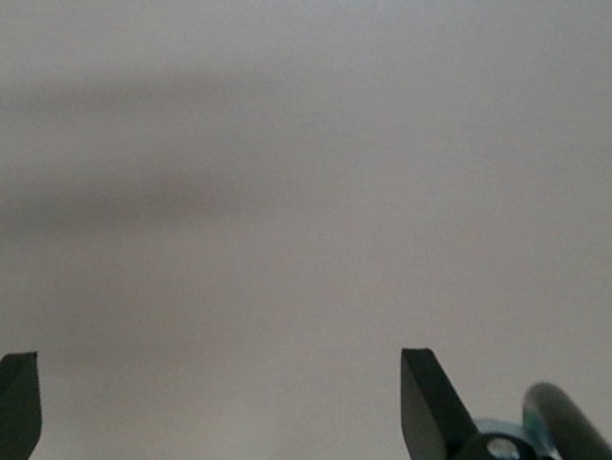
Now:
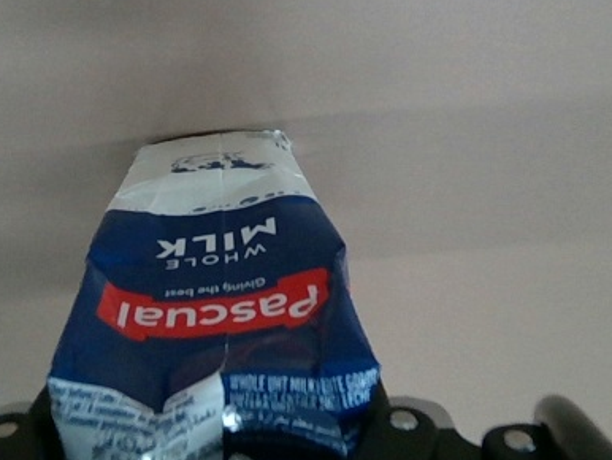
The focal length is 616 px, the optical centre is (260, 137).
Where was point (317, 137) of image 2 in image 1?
[319, 112]
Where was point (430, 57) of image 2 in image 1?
[380, 70]
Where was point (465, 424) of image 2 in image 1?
[406, 302]
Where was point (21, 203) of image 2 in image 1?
[152, 144]
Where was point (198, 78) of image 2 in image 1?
[256, 76]
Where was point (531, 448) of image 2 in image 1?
on the gripper
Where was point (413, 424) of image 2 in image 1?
on the gripper
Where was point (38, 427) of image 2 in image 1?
on the gripper
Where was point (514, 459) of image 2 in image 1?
on the gripper
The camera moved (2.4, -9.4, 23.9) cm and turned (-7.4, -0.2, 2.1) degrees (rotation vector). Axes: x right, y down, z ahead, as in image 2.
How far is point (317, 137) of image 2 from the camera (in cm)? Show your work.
In image 1: (319, 112)
Lens distortion: small
Corrected for the turn = (319, 112) rotated by (7.4, 0.2, -2.1) degrees = (320, 29)
Disparity in y = 29 - 137 = -108 px
Pixels from centre = 29 - 137 = -108 px
Depth = (focal length * move down - pixels from centre * move ahead) / disparity = (616 * (-9.4) - (-108) * 23.9) / (-108) = (-5790.4 - (-2581.2)) / (-108) = -3209.2 / (-108) = 29.7 cm
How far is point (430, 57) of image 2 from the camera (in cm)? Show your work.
In image 1: (380, 70)
Lens distortion: small
Corrected for the turn = (380, 70) rotated by (7.4, 0.2, -2.1) degrees = (381, -17)
Disparity in y = -17 - 57 = -74 px
Pixels from centre = -17 - 137 = -154 px
Depth = (focal length * move down - pixels from centre * move ahead) / disparity = (616 * (-9.4) - (-154) * 23.9) / (-74) = (-5790.4 - (-3680.6)) / (-74) = -2109.8 / (-74) = 28.5 cm
